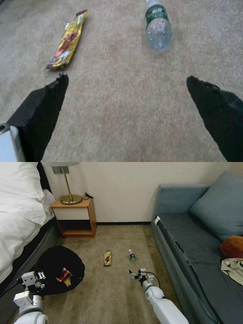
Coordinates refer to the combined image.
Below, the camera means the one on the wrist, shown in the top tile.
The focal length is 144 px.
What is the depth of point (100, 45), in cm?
42.1
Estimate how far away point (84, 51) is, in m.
0.425
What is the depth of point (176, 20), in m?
0.404
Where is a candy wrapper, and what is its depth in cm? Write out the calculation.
Location: (67, 42)
Edges: (56, 69), (83, 10)
Size in the image = sqrt((83 - 56)**2 + (69 - 10)**2) = 65 px
True size ~ 20.5 cm
Distance = focal length * true size / size in the image = 144 * 20.5 / 65 = 45.4 cm
